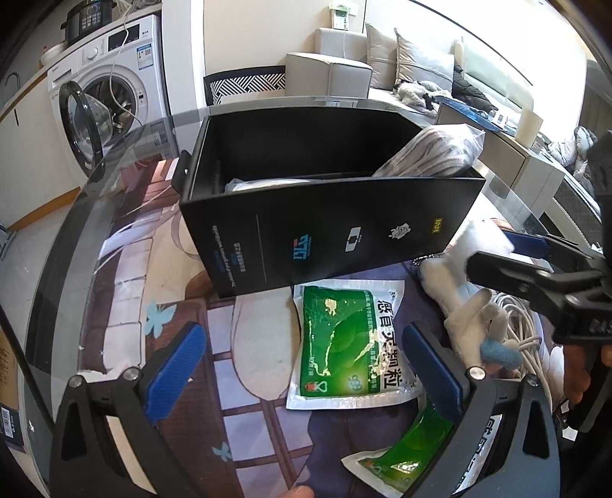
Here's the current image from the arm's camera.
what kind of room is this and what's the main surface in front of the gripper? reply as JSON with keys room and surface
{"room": "home living area", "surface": "glass-topped table with a cartoon-style print"}
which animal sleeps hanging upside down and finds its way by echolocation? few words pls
a bat
need distance the glossy green sachet near (344, 344) to the spot at pixel (331, 309)
about 2.2 centimetres
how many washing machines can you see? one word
One
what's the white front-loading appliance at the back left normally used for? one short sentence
It's used for washing clothes.
